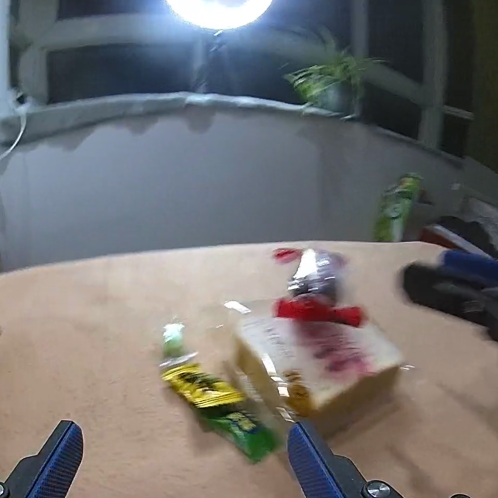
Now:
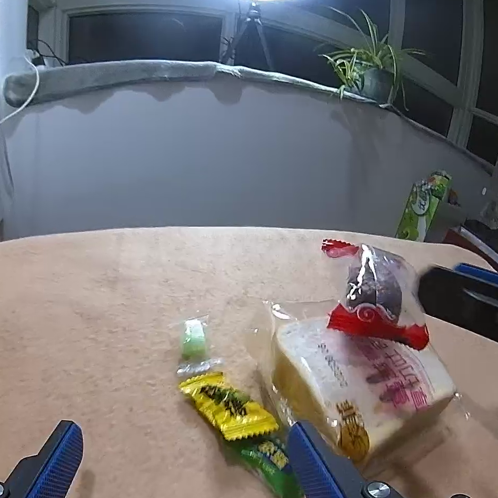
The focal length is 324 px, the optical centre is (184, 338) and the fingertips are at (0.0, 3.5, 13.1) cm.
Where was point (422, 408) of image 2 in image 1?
[367, 375]
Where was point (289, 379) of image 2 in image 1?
[247, 360]
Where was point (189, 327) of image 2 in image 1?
[169, 329]
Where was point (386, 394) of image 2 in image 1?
[331, 365]
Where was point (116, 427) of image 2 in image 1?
[113, 410]
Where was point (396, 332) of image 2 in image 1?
[334, 314]
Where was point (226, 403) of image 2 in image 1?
[200, 383]
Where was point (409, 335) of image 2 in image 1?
[347, 316]
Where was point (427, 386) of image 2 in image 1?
[371, 358]
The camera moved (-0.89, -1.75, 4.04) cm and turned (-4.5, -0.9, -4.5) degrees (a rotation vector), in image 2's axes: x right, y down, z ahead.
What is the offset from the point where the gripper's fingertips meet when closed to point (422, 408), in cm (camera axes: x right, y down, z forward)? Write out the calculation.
Match in image 1: (367, 375)
Lens distortion: too large to triangulate
Depth by eye ≈ 12.2 cm
Right of the camera ≈ 11.4 cm
Down from the camera ≈ 3.3 cm
From the fingertips = (right, down, depth) - fingertips = (11.4, 3.3, 12.2) - (0.0, 3.5, 13.1) = (11.4, -0.2, -0.9) cm
Would the fingertips close on that exact spot? no
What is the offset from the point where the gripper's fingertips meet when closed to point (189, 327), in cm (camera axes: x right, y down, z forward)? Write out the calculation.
Match in image 1: (169, 329)
Lens distortion: small
Without the rotation = (169, 329) rotated by (4.5, 0.9, 4.5) degrees = (176, 303)
Shift in y = 303 - 327 = -24 px
Pixels from centre = 303 - 338 = -35 px
Depth = (focal length · move down - pixels from centre · move ahead) / shift = (324 · (-1.75) - (-35) · 4.04) / (-24) = (-567 - (-141.4)) / (-24) = -425.6 / (-24) = 17.7 cm
Right of the camera = (x - centre x) · depth / focal length = (189 - 184) · 17.7 / 324 = 0.3 cm
Down from the camera = (y - centre y) · depth / focal length = (327 - 338) · 17.7 / 324 = -0.6 cm
From the fingertips = (right, down, depth) - fingertips = (0.3, -0.6, 17.7) - (0.0, 3.5, 13.1) = (0.3, -4.1, 4.6) cm
Would the fingertips close on that exact spot? no
